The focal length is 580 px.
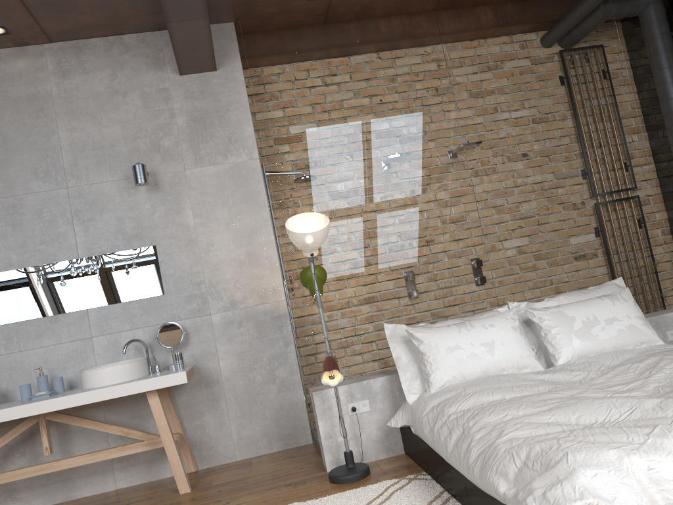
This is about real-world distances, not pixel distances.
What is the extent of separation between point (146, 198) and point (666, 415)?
3.65 metres

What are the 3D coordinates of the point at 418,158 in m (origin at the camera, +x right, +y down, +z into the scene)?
(0.58, -0.67, 4.11)

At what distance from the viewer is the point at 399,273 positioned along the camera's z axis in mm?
4005

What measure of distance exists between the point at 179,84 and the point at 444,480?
3.44 meters

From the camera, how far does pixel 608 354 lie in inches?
133

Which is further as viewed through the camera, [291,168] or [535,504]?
[291,168]

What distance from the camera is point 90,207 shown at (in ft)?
14.3

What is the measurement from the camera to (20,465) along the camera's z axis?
13.5ft

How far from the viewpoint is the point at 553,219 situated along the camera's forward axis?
421cm

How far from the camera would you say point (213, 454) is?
4.30 m

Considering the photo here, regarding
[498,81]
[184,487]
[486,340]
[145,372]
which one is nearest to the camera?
[486,340]

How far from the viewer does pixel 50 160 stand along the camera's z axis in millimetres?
4353

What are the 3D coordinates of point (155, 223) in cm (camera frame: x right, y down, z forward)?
(-137, -22, 442)

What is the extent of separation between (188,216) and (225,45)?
1.41 m

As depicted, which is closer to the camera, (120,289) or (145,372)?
(145,372)

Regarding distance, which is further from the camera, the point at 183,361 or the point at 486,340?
the point at 183,361

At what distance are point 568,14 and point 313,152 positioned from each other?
2.25 meters

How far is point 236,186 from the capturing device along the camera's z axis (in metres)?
4.54

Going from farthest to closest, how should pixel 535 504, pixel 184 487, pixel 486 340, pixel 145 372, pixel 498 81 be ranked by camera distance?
1. pixel 498 81
2. pixel 145 372
3. pixel 184 487
4. pixel 486 340
5. pixel 535 504

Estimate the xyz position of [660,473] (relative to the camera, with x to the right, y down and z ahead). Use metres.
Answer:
(0.98, 0.67, 1.77)

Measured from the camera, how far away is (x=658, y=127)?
214 inches

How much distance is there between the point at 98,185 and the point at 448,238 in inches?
103

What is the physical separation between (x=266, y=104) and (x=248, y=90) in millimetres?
1177
